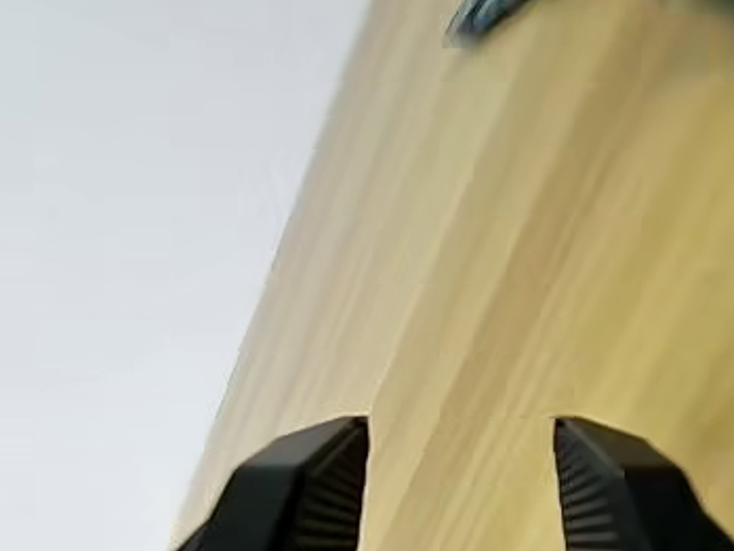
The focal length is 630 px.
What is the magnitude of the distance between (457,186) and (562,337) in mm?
137

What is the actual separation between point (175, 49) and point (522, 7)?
16.06 inches

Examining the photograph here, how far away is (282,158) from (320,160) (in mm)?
50

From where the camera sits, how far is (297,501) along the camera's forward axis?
0.07m

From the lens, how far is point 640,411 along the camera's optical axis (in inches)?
6.22

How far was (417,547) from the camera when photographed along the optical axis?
0.23 metres

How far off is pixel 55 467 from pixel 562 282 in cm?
62.9

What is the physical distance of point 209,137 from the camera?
66.1 centimetres

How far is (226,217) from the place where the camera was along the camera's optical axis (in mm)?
678

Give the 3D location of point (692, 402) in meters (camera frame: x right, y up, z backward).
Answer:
(0.079, -0.030, -0.143)

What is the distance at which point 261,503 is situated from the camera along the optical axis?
0.227ft

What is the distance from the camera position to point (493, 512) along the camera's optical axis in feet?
0.66

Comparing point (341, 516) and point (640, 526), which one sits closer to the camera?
point (640, 526)

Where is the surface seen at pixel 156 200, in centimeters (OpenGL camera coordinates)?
(-19.8, 6.8, -65.7)

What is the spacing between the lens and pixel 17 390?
0.65 meters

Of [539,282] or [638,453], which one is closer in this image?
[638,453]

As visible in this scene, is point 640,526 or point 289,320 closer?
point 640,526

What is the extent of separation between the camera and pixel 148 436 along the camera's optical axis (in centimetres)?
69.1

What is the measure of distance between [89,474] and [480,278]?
1.876ft

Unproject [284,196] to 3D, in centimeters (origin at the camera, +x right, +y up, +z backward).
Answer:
(-8.2, 7.9, -68.9)

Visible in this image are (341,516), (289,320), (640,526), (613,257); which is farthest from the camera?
(289,320)

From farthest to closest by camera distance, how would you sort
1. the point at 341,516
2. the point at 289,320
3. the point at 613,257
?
the point at 289,320 → the point at 613,257 → the point at 341,516

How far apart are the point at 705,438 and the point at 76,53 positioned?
620 millimetres
